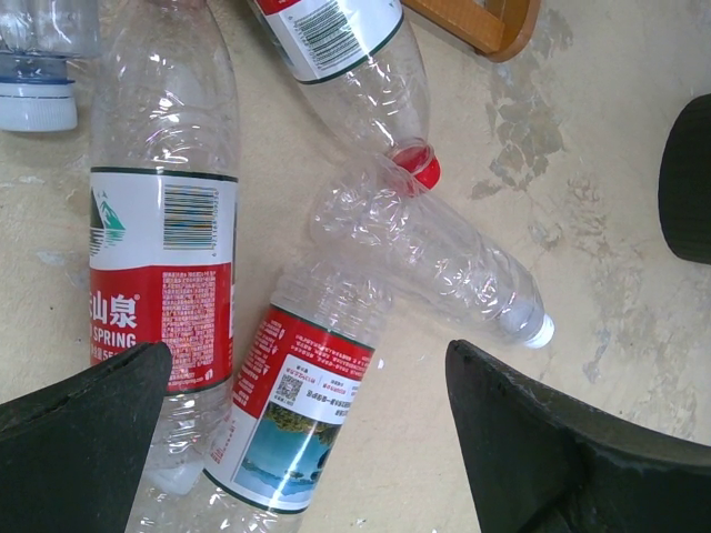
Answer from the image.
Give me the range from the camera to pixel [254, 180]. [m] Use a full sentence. Pixel [254, 180] appears at a camera distance of 0.265 m.
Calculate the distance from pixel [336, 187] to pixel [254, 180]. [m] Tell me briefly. Straight-line distance, pixel [336, 187] to pixel [254, 180]: 0.050 m.
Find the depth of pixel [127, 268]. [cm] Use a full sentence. Pixel [127, 268] lies at roughly 18.1 cm from the camera.
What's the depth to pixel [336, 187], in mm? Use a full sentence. The camera sees pixel [336, 187] at a depth of 287 mm.
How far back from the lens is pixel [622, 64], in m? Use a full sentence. Measured from the camera, pixel [622, 64] is 0.449 m away.
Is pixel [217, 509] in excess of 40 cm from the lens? No
